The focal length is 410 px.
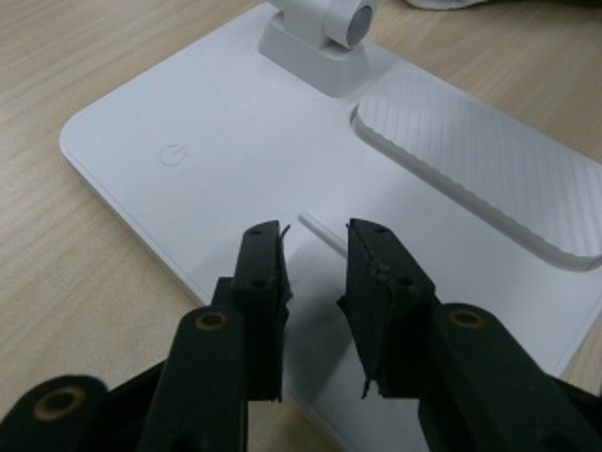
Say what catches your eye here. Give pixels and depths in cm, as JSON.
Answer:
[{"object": "power symbol", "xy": [170, 153], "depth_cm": 13.7}]

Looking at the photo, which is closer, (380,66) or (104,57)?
(380,66)

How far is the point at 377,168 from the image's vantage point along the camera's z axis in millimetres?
136

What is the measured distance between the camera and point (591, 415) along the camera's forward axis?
60 millimetres

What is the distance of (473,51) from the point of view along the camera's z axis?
0.657ft

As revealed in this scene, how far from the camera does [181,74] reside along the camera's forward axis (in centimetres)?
15.8

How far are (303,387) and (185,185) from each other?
7.2 cm

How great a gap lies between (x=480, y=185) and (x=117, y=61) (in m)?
0.165

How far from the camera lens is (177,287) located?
126mm

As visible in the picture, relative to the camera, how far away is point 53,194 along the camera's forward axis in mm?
142

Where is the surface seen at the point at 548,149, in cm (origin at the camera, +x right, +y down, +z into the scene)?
(8.1, -2.5, 13.6)

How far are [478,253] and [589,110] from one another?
4.37 inches

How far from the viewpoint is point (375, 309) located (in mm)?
77

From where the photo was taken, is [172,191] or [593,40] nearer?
[172,191]

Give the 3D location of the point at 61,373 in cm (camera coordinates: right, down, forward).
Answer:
(-6.7, 4.1, 10.9)

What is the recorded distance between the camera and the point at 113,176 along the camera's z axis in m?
0.132

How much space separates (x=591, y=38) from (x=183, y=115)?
207 mm

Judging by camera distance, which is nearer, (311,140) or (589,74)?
(311,140)
